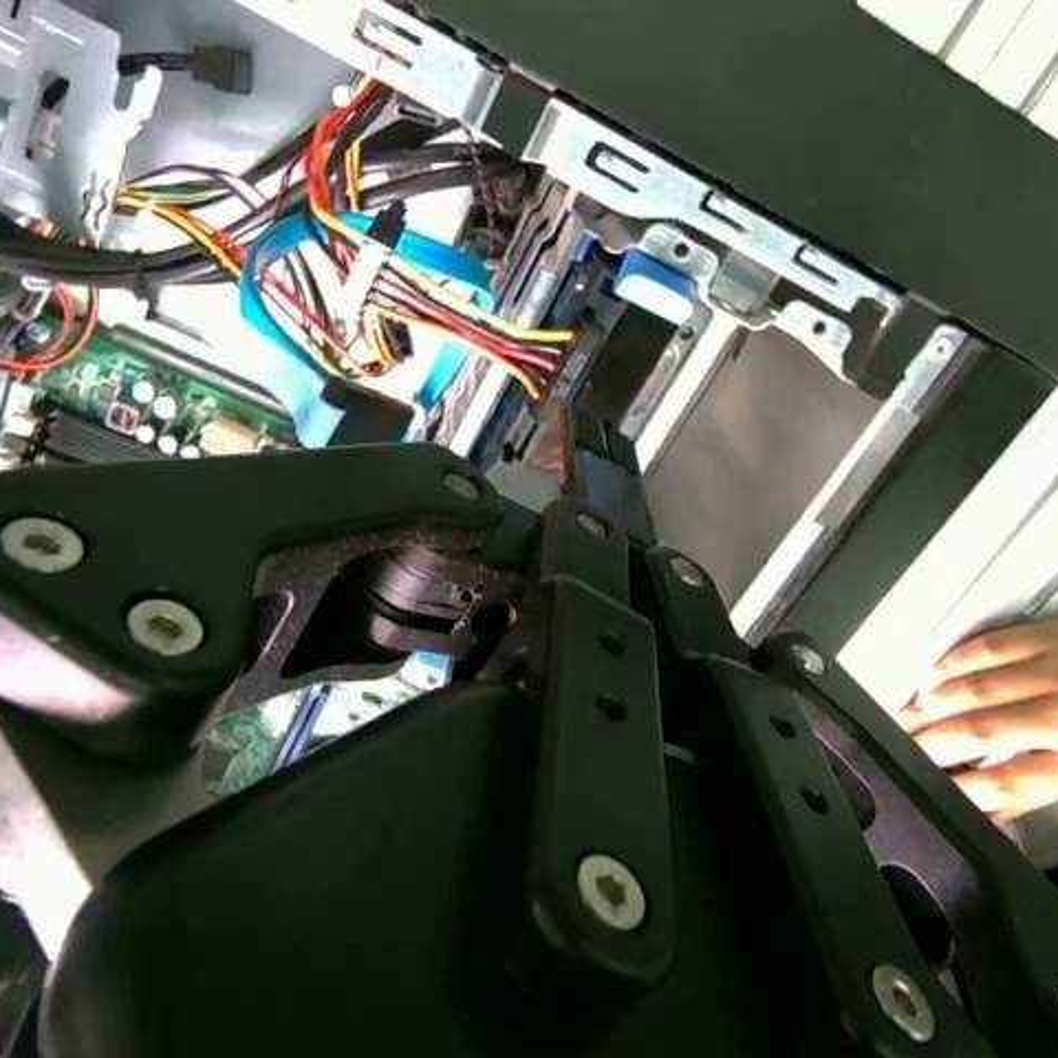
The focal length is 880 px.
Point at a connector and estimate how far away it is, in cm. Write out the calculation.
Pixel: (221, 67)
Edge pixels: (190, 70), (252, 70)
Span in pixels = 252 - 190 = 62 px
Physical span: about 2.0 cm
Depth = focal length * physical span / span in pixels = 880 * 2.0 / 62 = 28.4 cm
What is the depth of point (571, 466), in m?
0.147
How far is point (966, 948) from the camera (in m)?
0.091
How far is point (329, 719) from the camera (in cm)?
41.6
